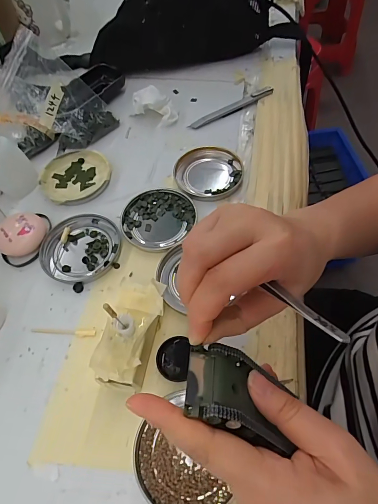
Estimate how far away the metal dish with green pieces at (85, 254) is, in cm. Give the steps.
Opposite edges: (39, 251), (120, 251)
True size ≈ 8.3 cm
Apparent size = 120 − 39 = 81 px
Focal length ≈ 330 px
Distance from the camera = focal length × true size / apparent size = 330 × 8.3 / 81 = 33.8 cm
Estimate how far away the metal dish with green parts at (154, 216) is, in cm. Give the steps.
Opposite edges: (120, 220), (196, 220)
True size ≈ 8.1 cm
Apparent size = 196 − 120 = 76 px
Distance from the camera = focal length × true size / apparent size = 330 × 8.1 / 76 = 35.2 cm
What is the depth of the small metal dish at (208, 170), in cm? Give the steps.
Opposite edges: (173, 173), (243, 173)
True size ≈ 8.2 cm
Apparent size = 243 − 173 = 70 px
Distance from the camera = focal length × true size / apparent size = 330 × 8.2 / 70 = 38.7 cm
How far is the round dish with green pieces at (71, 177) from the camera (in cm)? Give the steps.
Opposite edges: (40, 176), (111, 176)
True size ≈ 8.4 cm
Apparent size = 111 − 40 = 71 px
Distance from the camera = focal length × true size / apparent size = 330 × 8.4 / 71 = 39.0 cm
